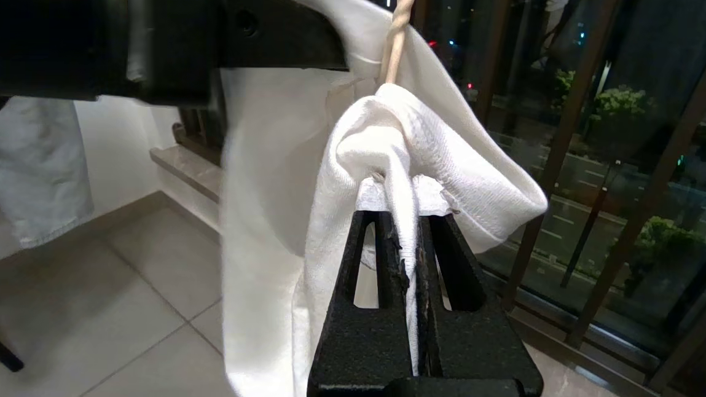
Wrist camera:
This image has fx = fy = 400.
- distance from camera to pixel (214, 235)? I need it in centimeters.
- 141.8 centimeters
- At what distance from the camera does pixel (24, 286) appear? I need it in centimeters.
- 127.4 centimeters
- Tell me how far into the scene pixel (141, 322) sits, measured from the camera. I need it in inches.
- 45.4 inches
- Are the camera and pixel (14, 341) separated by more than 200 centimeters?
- no
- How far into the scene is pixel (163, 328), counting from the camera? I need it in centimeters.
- 113.6 centimeters
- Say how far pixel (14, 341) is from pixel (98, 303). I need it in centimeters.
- 20.3 centimeters
